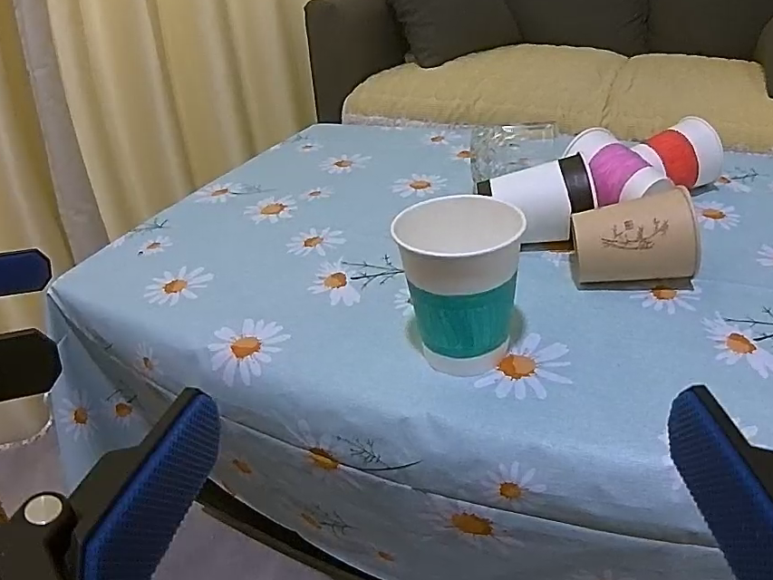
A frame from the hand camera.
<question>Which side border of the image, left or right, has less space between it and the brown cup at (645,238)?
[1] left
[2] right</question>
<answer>2</answer>
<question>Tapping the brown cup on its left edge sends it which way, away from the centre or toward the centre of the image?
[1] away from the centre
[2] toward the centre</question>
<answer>1</answer>
